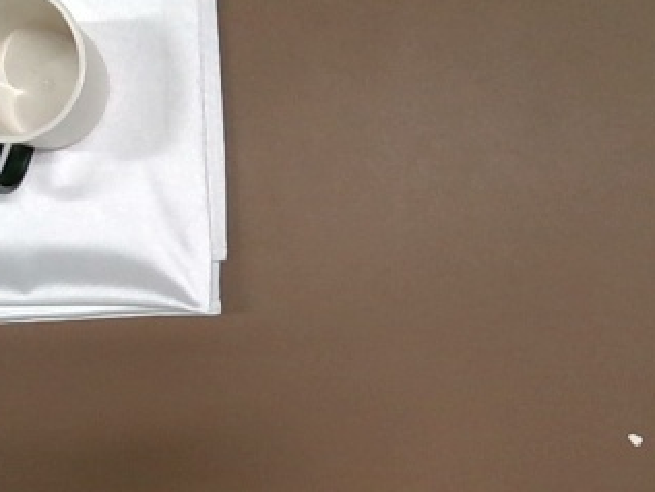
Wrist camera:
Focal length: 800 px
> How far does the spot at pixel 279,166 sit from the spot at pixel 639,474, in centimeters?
34.7 centimeters.
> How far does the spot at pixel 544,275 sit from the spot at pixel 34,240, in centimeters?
36.4 centimeters.
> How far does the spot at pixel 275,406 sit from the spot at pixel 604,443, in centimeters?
24.3 centimeters.
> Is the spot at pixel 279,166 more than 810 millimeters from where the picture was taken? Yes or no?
No.
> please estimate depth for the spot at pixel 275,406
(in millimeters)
576 millimeters.
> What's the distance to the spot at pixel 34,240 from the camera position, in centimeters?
55.7 centimeters.
